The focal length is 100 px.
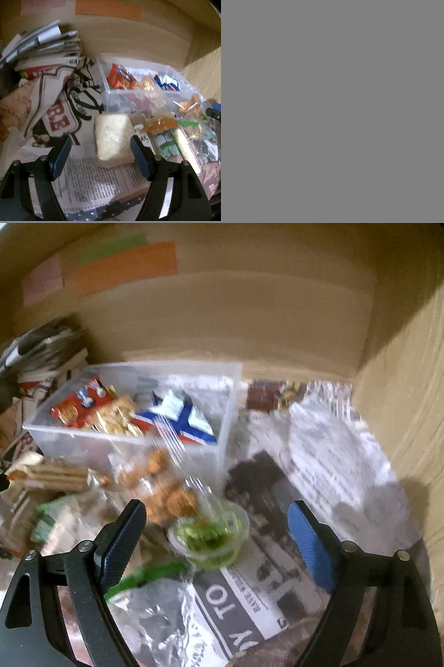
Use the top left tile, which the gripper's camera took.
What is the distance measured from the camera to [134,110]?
19.3 centimetres

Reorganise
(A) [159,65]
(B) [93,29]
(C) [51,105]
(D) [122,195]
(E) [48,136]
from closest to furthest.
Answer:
(D) [122,195], (E) [48,136], (C) [51,105], (B) [93,29], (A) [159,65]

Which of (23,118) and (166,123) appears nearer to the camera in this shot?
(166,123)

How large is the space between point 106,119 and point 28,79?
0.681 ft

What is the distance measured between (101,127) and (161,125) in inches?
3.17

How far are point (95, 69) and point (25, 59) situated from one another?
0.198m

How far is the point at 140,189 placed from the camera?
112 millimetres

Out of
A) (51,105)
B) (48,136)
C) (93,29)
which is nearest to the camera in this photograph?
(48,136)

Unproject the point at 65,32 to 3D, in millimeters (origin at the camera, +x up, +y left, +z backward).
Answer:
(230, 126, -221)

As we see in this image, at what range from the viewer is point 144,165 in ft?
0.237

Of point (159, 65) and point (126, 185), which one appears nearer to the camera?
point (126, 185)

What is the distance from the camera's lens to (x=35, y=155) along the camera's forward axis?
0.389 feet

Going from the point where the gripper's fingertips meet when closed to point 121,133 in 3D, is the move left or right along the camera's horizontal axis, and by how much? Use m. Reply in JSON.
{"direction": "right", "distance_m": 0.026}

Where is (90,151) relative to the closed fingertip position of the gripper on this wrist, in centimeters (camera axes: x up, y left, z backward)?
(-2.8, 1.7, -1.7)

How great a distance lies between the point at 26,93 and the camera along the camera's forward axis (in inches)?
6.42

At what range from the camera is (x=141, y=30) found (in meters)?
0.268

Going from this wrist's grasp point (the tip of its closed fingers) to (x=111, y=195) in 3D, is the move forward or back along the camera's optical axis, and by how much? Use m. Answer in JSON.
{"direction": "back", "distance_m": 0.028}

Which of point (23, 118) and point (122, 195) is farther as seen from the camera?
point (23, 118)

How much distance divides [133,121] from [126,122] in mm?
16

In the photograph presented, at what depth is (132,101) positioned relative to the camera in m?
0.170

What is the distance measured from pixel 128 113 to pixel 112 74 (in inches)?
3.27

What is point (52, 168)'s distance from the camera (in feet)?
0.194

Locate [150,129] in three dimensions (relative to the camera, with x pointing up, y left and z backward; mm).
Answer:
(-26, -54, -133)

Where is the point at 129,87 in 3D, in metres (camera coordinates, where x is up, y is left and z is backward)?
(0.045, -0.039, -0.202)

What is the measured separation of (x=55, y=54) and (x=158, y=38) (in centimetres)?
35.8

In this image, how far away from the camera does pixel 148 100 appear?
0.178 m

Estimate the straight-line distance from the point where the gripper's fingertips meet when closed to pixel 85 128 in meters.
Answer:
0.057
